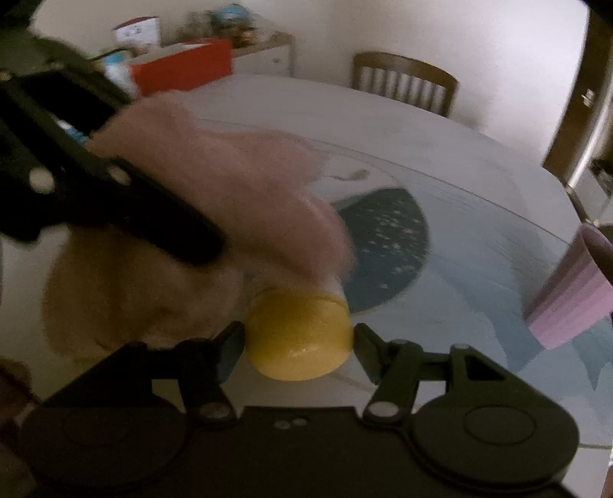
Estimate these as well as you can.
Query: the point at 441,153 vs the red box at 184,69, which is further away
Result: the red box
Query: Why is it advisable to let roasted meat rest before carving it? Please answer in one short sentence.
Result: Resting helps the meat retain its juices when it is carved.
Query: What's the depth of the spot at 471,326 in this frame?
Result: around 208 mm
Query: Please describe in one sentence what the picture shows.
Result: A black gripper is seen near a bunched pinkish cloth and a rounded yellow object over a pale table, with a ribbed cup to the right and a slatted chair in the background.
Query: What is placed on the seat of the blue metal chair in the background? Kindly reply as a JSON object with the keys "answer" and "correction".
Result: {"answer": null, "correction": "The chair in the background is brown and appears to be wooden, not blue metal, and its seat is not visible."}
Query: What depth would a depth sensor at the camera report for the yellow container at 299,337?
Result: around 123 mm
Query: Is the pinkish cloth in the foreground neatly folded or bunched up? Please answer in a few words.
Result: Bunched up.
Query: Checking: how far is the cloth at 230,184 from my camera right now?
Result: around 88 mm
